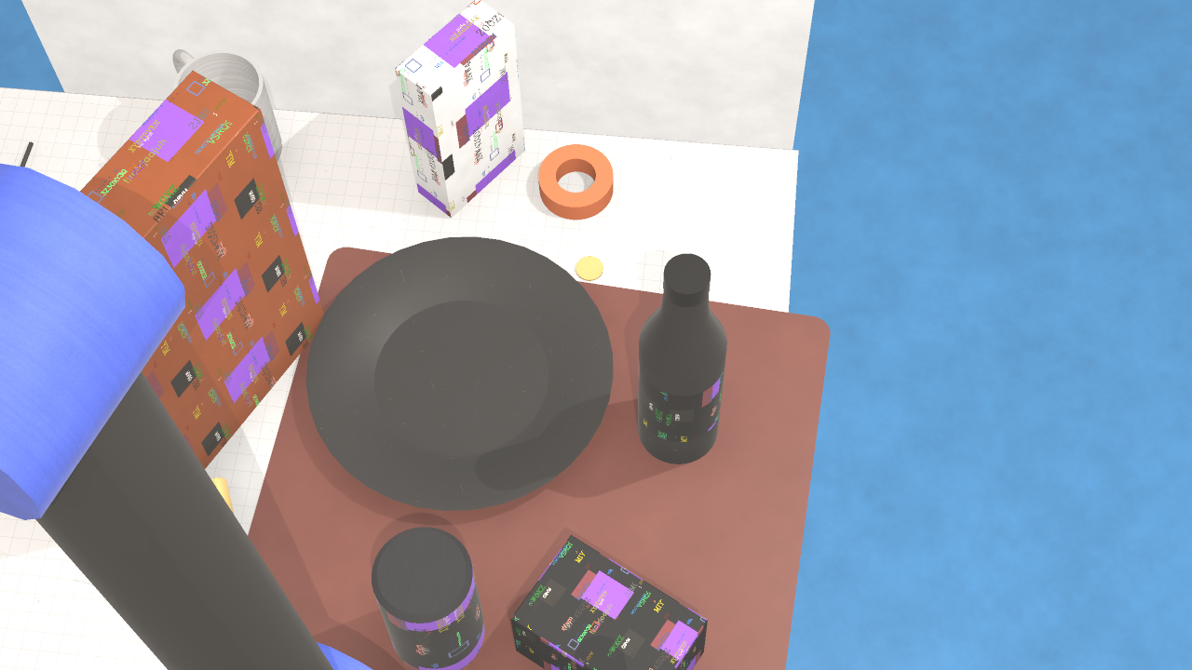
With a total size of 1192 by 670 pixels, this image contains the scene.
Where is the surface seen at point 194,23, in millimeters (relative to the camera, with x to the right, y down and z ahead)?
(-395, -306, 1760)

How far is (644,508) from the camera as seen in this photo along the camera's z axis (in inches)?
51.57

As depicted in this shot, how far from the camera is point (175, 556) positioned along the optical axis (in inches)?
31.06

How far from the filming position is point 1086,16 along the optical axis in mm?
2450

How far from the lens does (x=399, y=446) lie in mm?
1329

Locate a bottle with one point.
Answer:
[681,367]

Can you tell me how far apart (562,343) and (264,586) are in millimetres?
511

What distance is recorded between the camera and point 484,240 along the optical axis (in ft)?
4.59

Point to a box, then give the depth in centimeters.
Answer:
(603, 619), 119.7 centimeters

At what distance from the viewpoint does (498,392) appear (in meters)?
1.35

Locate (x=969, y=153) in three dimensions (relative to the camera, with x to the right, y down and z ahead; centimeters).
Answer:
(49.0, -23.9, 234.8)

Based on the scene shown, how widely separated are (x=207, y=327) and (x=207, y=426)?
0.11m

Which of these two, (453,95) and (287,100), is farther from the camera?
(287,100)

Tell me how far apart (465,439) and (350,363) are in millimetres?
108

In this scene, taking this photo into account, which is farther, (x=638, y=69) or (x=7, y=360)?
(x=638, y=69)

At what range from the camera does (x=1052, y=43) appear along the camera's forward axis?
242.9cm

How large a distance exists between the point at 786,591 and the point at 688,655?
4.34 inches

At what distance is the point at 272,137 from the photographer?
1432 mm
